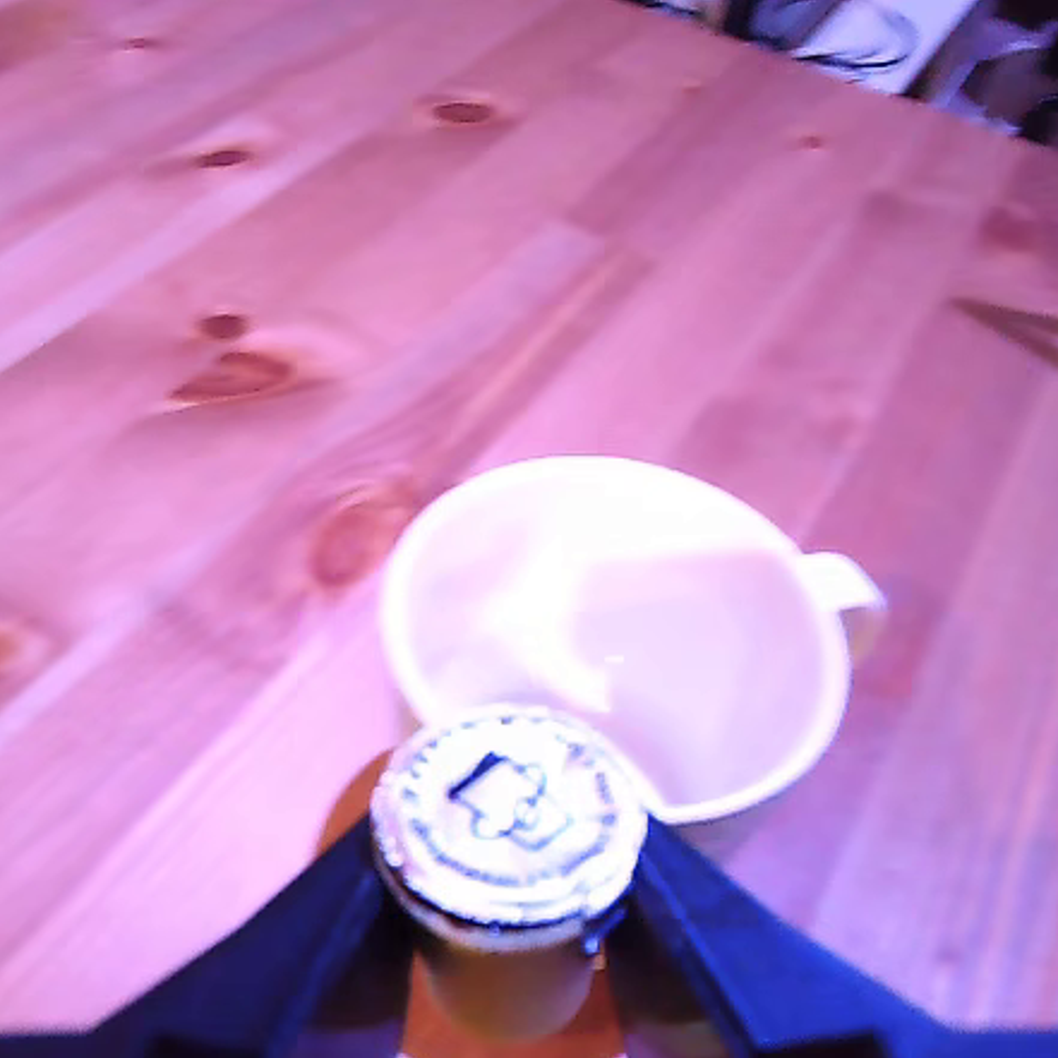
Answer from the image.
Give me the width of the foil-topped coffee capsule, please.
roughly 25 millimeters
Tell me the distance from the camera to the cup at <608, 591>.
roughly 240 millimeters
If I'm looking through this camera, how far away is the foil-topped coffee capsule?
roughly 100 millimeters
